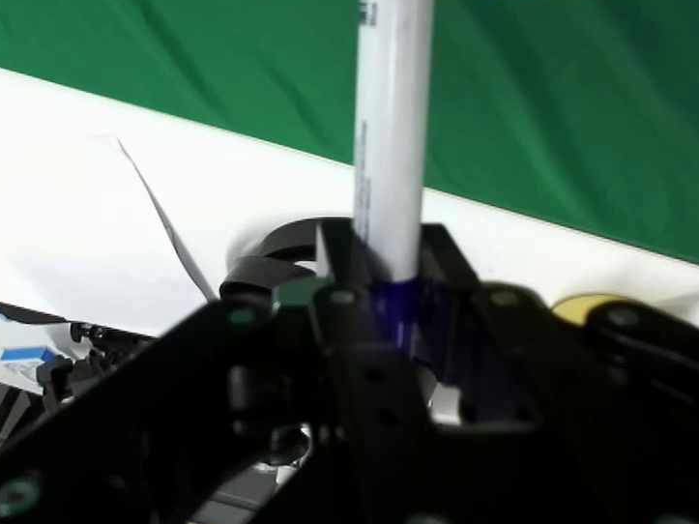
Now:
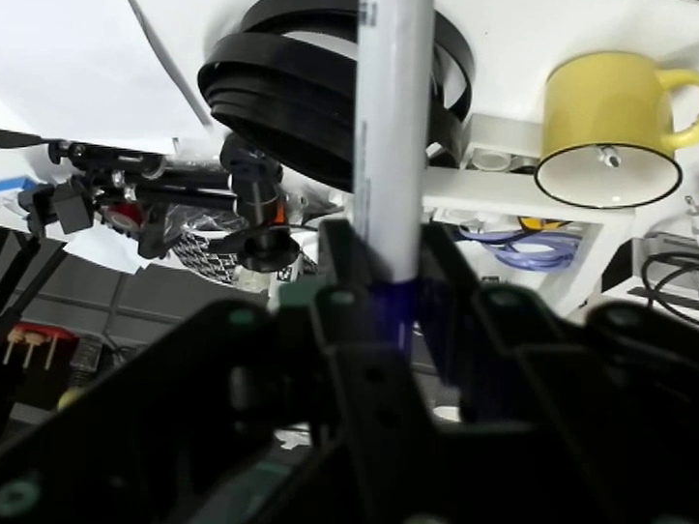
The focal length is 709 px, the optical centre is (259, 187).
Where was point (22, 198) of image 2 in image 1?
[40, 372]
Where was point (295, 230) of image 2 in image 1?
hidden
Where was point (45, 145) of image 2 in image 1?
[68, 324]
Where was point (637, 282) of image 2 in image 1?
hidden
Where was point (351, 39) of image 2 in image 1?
hidden
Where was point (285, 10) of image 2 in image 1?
[300, 242]
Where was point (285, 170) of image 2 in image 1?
hidden
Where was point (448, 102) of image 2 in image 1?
hidden
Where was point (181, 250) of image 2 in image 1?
hidden
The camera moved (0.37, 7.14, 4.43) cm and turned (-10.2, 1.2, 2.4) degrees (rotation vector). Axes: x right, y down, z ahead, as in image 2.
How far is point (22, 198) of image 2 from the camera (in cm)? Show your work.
Match in image 1: (40, 372)
Lens distortion: small
With the camera's turn undone = (40, 372) rotated by (10.2, -1.2, -2.4) degrees = (36, 252)
Shift in y = 252 − 198 = 54 px
Pixels from centre = 252 − 187 = 65 px
Depth = (focal length × move down − pixels from centre × move ahead) / shift = (709 × 7.14 − 65 × 4.43) / 54 = (5062.26 − 287.95) / 54 = 4774.31 / 54 = 88.4 cm
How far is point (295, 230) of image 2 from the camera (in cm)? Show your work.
Match in image 1: hidden, so can't triangulate
Estimated depth ≈ 83.6 cm
